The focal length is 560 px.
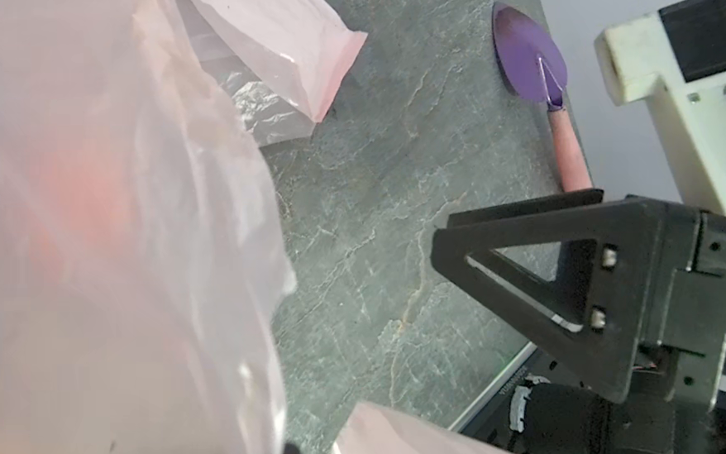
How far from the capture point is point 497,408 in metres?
0.497

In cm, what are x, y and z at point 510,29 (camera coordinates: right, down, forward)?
(13.8, -18.3, 57.0)

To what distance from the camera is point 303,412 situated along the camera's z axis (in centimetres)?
36.6

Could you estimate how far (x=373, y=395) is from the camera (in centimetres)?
41.1

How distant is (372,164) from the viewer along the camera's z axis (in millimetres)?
429

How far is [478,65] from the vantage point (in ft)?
1.778

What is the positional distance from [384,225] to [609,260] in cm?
24.1

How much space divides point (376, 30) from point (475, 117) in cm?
13.3

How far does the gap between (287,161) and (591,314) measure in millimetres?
217

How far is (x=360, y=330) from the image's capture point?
0.407 m

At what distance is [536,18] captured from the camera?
63.7 cm

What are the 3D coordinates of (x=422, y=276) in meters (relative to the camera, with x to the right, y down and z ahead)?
(0.041, 0.034, 0.458)

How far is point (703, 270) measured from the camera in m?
0.204

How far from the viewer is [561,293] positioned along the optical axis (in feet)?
0.698

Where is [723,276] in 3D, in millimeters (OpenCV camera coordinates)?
(109, 13, 205)
